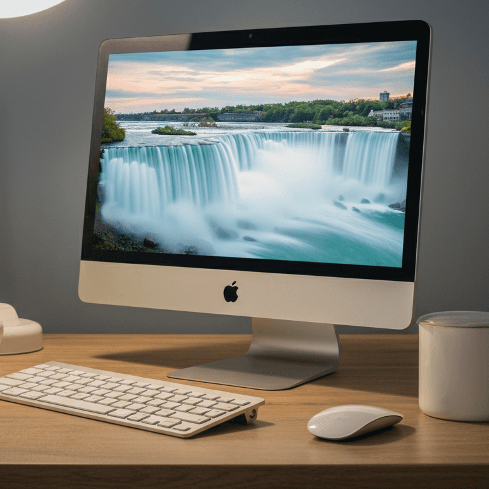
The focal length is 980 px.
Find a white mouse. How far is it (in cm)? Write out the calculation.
Pixel: (351, 420)
Edges: (307, 426), (403, 415)
Size in pixels = √((403 - 307)² + (426 - 415)²) = 97 px
Real size ≈ 10.0 cm
Depth = focal length × real size / size in pixels = 980 × 10.0 / 97 = 101.0 cm
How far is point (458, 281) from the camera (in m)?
1.55
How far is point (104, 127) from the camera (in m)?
1.42
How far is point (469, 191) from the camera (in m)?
1.54
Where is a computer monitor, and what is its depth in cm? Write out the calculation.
Pixel: (260, 186)
Edges: (84, 300), (426, 73)
Size in pixels = √((426 - 84)² + (300 - 73)²) = 410 px
Real size ≈ 54.1 cm
Depth = focal length × real size / size in pixels = 980 × 54.1 / 410 = 129.3 cm
